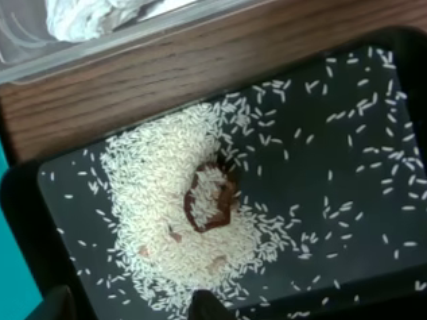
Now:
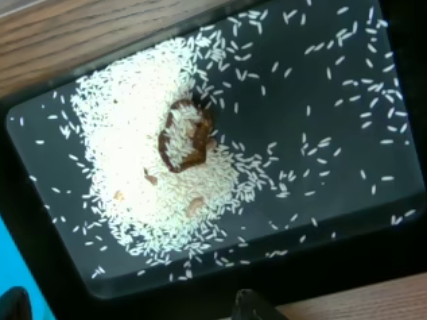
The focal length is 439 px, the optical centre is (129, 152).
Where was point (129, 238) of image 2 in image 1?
[152, 293]
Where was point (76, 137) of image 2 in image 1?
[103, 193]
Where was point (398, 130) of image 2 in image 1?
[419, 197]
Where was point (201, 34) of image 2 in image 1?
[227, 100]
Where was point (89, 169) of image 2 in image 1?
[115, 224]
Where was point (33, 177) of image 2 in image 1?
[60, 230]
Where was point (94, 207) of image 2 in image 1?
[119, 261]
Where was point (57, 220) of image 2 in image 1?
[81, 273]
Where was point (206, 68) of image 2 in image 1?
[231, 132]
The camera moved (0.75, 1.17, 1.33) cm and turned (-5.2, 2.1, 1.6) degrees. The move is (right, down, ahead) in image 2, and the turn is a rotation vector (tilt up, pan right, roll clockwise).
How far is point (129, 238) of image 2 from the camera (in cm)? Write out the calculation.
Same point in image 1: (152, 293)
Lens distortion: small
With the camera's turn undone = (152, 293) rotated by (5.2, -2.1, -1.6) degrees = (139, 250)
Shift in y = 250 - 238 = 12 px
Pixels from centre = 250 - 152 = 98 px
Depth = (focal length * move down - pixels from centre * move ahead) / shift = (439 * 1.17 - 98 * 1.33) / 12 = (513.63 - 130.34) / 12 = 383.29 / 12 = 31.9 cm
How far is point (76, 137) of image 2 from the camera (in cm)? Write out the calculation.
Same point in image 1: (103, 193)
Lens distortion: small
With the camera's turn undone = (103, 193) rotated by (5.2, -2.1, -1.6) degrees = (88, 154)
Shift in y = 154 - 137 = 17 px
Pixels from centre = 154 - 152 = 2 px
Depth = (focal length * move down - pixels from centre * move ahead) / shift = (439 * 1.17 - 2 * 1.33) / 17 = (513.63 - 2.66) / 17 = 510.97 / 17 = 30.1 cm
